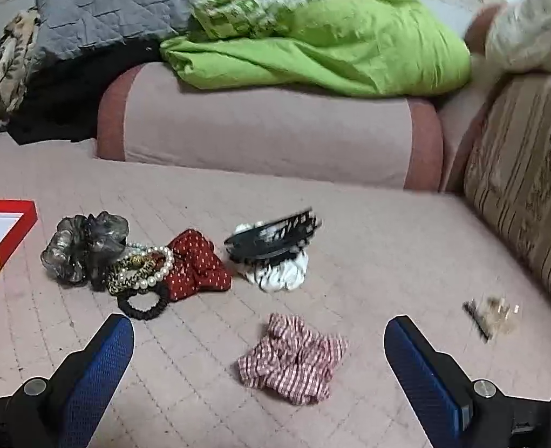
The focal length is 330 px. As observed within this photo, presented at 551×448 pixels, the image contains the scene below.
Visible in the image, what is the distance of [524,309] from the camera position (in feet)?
1.154

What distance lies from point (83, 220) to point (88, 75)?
0.541 m

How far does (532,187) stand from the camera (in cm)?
44.5

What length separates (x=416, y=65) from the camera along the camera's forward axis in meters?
0.615

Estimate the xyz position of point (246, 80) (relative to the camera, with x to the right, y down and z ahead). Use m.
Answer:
(-0.057, -0.291, 0.628)

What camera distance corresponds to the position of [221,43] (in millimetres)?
633

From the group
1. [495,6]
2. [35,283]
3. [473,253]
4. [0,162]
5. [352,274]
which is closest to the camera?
[35,283]

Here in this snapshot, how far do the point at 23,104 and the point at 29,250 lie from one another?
24.86 inches

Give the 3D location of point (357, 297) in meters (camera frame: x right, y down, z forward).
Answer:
(0.094, 0.083, 0.364)

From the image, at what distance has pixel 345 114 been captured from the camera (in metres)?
0.655

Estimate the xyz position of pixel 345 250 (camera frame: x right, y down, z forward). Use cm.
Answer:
(9.5, 3.6, 44.4)

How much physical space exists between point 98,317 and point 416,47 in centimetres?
74.8

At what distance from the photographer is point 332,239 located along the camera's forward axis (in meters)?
0.465

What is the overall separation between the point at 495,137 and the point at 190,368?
0.687 metres

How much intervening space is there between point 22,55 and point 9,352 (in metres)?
0.860

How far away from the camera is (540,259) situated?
408 millimetres

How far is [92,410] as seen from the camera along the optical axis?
0.232ft

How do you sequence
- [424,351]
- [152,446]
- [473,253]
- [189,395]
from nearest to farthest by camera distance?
[424,351] → [152,446] → [189,395] → [473,253]

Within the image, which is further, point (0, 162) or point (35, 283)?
point (0, 162)

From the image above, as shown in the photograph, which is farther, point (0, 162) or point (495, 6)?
point (495, 6)

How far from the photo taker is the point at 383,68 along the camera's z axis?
2.036 feet

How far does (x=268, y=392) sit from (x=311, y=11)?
0.677 metres

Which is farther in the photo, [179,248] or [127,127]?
[127,127]
